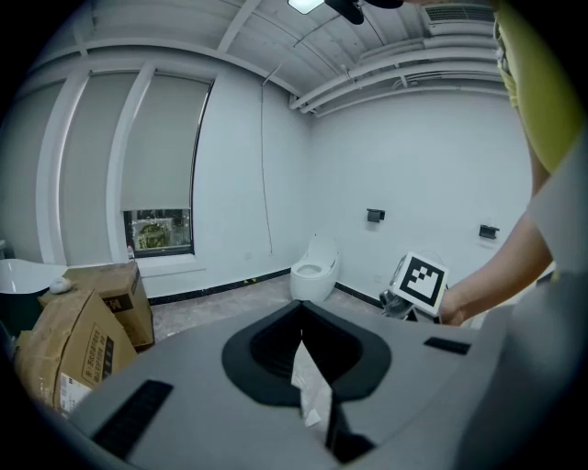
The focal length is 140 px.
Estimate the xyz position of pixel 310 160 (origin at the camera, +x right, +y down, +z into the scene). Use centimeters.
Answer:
(22.2, -114.6, 195.3)

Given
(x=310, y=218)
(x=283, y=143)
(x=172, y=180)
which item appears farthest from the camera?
(x=310, y=218)

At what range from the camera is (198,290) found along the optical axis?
125.4cm

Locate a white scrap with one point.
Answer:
(310, 390)

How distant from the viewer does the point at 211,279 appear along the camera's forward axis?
4.458ft

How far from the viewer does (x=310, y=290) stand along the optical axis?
1282mm

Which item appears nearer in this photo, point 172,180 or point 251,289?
point 172,180

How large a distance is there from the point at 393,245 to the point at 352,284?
2.296 feet

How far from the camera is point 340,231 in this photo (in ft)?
5.613

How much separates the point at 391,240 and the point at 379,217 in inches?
11.20

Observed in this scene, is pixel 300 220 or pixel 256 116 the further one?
pixel 300 220

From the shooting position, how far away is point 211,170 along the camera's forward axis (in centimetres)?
117.9

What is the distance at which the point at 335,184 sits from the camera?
1.691m

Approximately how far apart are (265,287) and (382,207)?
1.641 meters

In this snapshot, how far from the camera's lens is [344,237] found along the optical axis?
168.4 cm

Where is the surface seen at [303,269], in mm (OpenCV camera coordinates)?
(88, 364, 1453)

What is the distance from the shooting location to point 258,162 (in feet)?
4.860

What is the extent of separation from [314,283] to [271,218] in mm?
947
